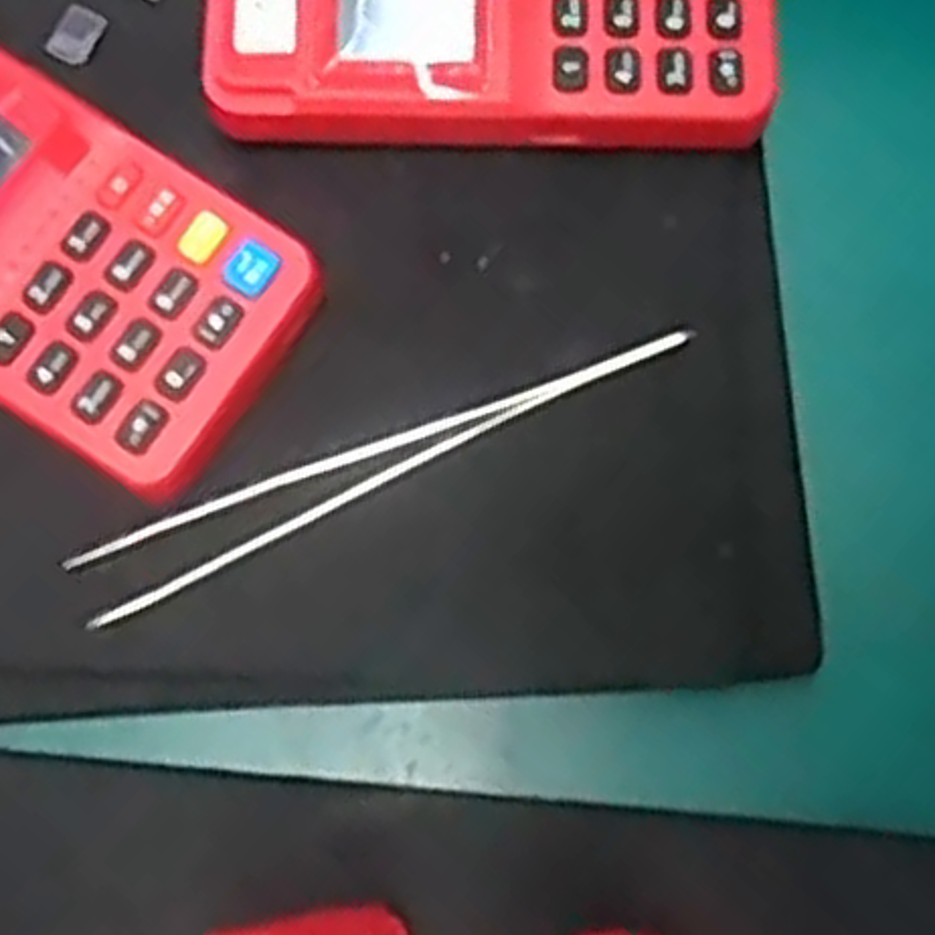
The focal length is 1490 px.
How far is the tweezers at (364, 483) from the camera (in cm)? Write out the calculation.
Opposite edges: (85, 622), (675, 351)
Physical span parallel to the image plane ≈ 13.5 cm
Span in the image = √((675 - 85)² + (622 - 351)²) = 649 px
Distance = focal length · physical span / span in the image = 1490 · 13.5 / 649 = 31.0 cm
